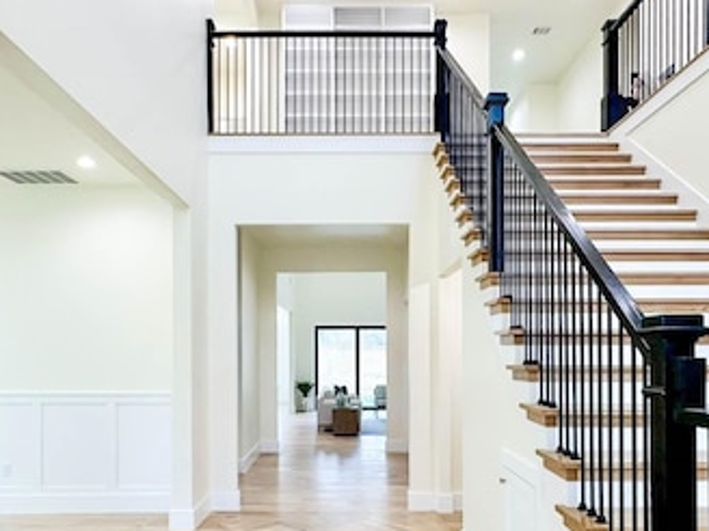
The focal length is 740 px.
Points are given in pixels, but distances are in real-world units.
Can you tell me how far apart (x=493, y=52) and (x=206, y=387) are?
24.2 feet

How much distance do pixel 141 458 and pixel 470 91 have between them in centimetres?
378

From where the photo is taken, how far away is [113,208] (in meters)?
6.17

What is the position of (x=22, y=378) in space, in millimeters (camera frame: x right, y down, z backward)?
(-2609, 899, -6113)

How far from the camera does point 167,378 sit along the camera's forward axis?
6085mm

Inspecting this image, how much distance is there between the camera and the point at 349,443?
10.0 meters

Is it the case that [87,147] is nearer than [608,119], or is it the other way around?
[87,147]

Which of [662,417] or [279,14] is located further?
[279,14]

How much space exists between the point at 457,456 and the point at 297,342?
9608 mm

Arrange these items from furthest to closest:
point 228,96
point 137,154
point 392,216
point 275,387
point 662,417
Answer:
point 275,387, point 228,96, point 392,216, point 137,154, point 662,417

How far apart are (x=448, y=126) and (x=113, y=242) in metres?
2.84

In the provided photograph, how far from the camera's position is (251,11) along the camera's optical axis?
363 inches

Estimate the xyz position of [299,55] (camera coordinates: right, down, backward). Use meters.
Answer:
(-0.64, -2.53, -9.02)

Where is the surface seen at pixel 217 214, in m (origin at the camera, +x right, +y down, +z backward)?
(-1.10, -0.41, -6.16)

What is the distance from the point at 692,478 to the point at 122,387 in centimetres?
511

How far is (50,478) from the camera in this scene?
6012 mm

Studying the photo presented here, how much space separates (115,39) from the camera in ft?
12.4

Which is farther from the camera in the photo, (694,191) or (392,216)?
(392,216)

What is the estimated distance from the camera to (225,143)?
6200mm

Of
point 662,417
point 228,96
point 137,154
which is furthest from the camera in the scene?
point 228,96

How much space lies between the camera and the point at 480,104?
421 cm

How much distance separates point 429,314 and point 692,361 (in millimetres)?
4122

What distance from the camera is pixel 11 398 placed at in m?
6.07
